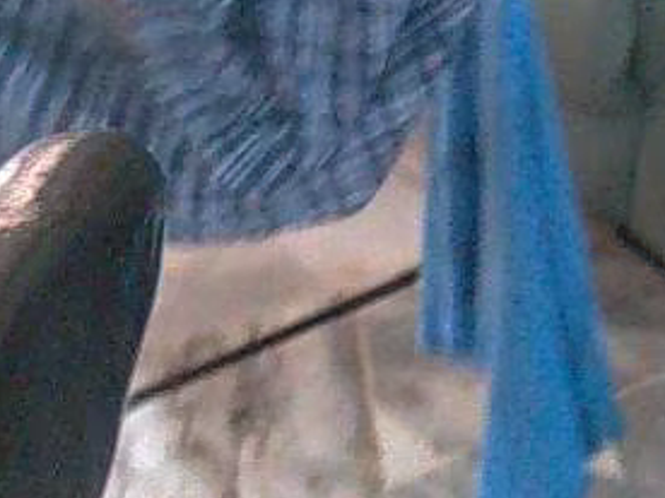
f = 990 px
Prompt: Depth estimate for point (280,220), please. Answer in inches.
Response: about 20in

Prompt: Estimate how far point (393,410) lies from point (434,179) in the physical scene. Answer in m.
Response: about 0.41m

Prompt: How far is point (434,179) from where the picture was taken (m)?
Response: about 0.70m

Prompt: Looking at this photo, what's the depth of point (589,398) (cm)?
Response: about 63cm

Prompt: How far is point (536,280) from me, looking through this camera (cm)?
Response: about 59cm

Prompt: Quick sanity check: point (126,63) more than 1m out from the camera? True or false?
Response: false

